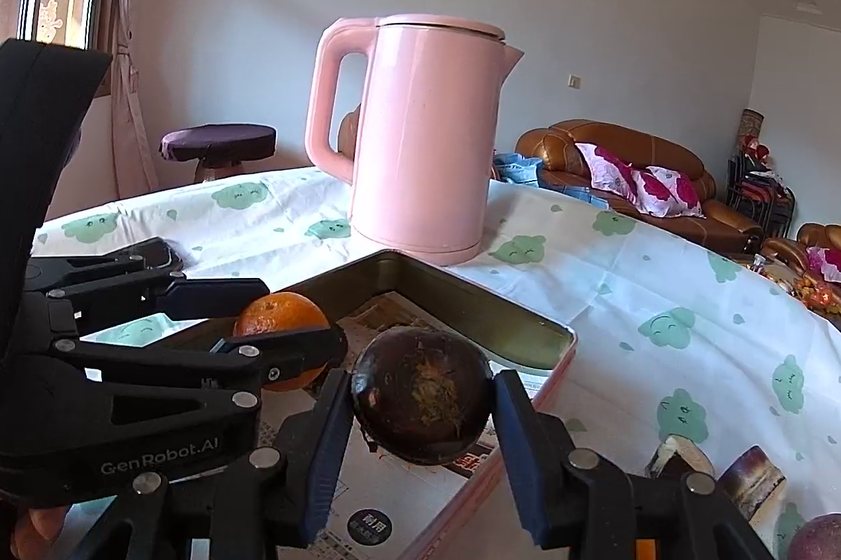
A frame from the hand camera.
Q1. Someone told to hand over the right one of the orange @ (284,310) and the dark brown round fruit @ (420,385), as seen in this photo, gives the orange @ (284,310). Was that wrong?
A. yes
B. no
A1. A

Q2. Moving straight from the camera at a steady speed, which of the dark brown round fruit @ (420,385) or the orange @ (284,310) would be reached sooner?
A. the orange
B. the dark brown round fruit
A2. B

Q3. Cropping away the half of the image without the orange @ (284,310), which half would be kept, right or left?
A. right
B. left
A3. B

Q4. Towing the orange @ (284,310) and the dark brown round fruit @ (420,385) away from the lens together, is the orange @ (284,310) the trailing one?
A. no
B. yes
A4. A

